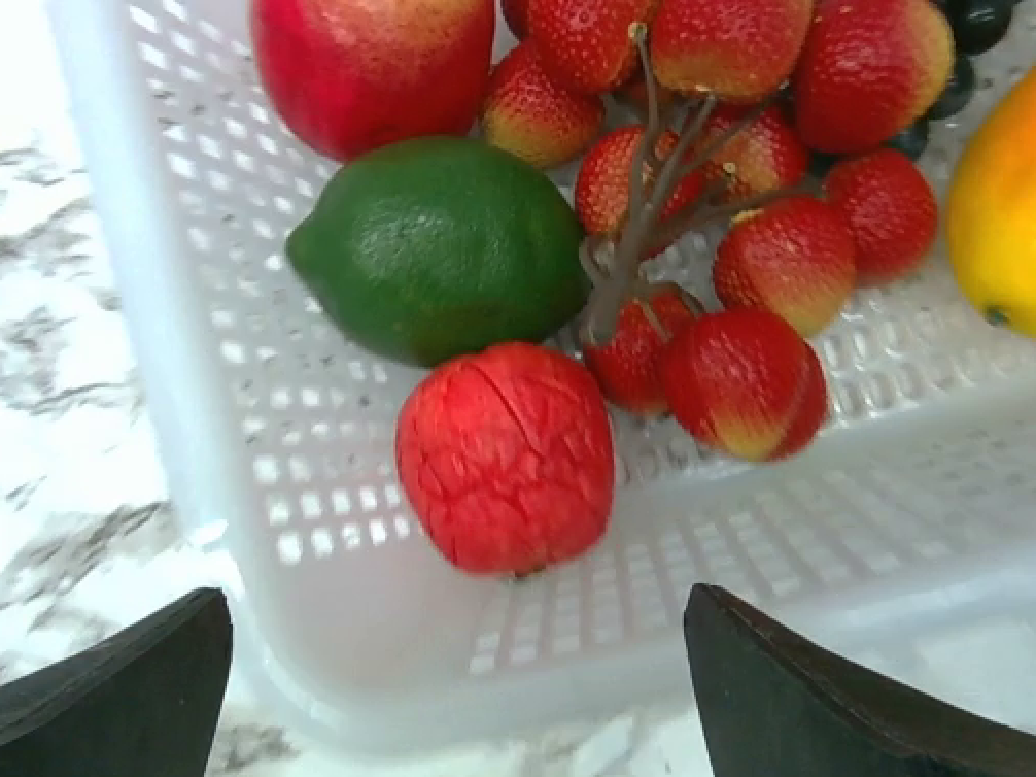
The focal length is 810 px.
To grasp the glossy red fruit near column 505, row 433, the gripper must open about 6 cm.
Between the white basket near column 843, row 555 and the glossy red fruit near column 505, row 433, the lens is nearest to the white basket.
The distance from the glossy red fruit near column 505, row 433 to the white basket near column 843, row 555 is 9 cm.
